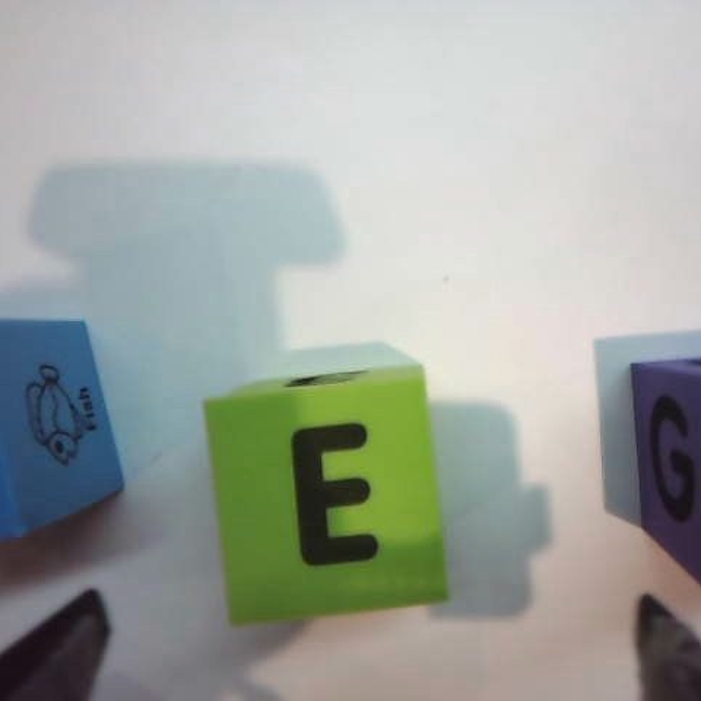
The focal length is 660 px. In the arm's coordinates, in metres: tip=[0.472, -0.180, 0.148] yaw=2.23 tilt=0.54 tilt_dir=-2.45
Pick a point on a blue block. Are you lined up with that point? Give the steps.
Blue block: at (34, 453)
Where the gripper would land: (394, 531)
Gap right in the picture: about -0.085 m
Gap up in the picture: about 0.014 m
Picture right, in the arm's axes = (cos(yaw), sin(yaw)) = (cos(2.23), sin(2.23)) = (-0.612, 0.790)
Picture up, in the arm's axes = (-sin(yaw), cos(yaw)) = (-0.790, -0.612)
Move = gap right * picture right + gap up * picture up = -0.085 * (-0.612, 0.790) + 0.014 * (-0.790, -0.612) = (0.041, -0.076) m
Target = tip + move = (0.472, -0.180) + (0.041, -0.076) = (0.513, -0.256) m
Length of the move = sqrt(0.041^2 + (-0.076)^2) = 0.086 m
Lined up (within 0.02 m)? 0.086 >= 0.02, so no
